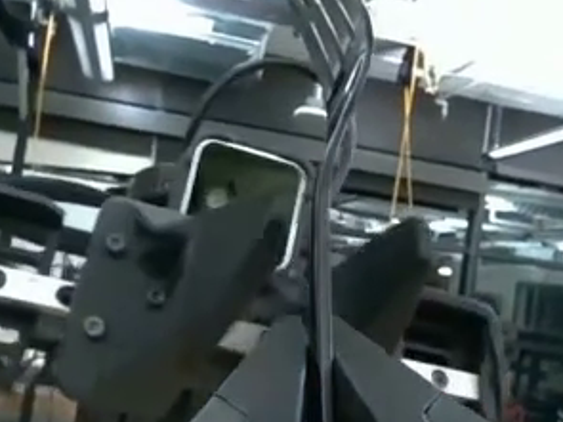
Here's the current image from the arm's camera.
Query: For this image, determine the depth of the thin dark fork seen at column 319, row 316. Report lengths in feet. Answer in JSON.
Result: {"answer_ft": 0.3}
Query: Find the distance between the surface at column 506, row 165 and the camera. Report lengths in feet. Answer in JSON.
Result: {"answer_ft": 16.3}
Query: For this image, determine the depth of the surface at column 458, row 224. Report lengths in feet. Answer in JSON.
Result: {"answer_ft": 16.3}
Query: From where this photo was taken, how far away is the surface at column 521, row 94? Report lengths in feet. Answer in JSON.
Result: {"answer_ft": 15.2}
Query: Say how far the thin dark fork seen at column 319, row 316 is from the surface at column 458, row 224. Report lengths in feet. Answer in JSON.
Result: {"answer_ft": 16.6}
